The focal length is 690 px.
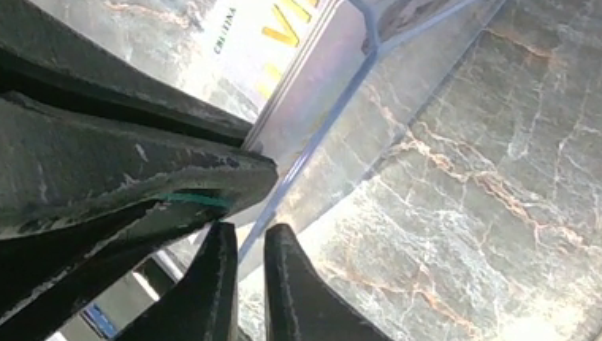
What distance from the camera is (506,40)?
0.157 meters

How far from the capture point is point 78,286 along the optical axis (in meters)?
0.128

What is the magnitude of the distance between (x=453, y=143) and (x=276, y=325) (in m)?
0.100

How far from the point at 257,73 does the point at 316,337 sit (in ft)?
0.449

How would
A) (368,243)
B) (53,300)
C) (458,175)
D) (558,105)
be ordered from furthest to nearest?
1. (368,243)
2. (458,175)
3. (558,105)
4. (53,300)

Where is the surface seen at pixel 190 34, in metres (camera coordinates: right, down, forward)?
(-0.037, -0.045, 0.223)

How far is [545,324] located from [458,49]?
76 millimetres

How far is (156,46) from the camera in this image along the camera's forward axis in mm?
239

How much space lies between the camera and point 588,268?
0.553 feet

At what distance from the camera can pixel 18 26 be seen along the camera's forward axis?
0.090 m

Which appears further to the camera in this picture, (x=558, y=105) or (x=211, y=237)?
(x=558, y=105)

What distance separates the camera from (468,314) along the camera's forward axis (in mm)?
199

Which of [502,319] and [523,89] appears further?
[502,319]

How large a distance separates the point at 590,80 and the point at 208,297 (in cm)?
9.7

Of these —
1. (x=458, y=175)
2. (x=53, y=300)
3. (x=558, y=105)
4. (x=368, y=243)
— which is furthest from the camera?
(x=368, y=243)

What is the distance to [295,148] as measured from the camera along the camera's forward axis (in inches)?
5.51

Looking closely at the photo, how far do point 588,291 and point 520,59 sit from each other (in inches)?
2.35

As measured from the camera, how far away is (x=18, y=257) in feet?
0.344

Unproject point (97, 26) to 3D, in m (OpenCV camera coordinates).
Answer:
(-0.078, -0.055, 0.256)

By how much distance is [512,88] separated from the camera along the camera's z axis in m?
0.161

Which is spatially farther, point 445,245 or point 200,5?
point 200,5

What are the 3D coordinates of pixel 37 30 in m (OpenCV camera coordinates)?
(-0.037, -0.020, 0.095)
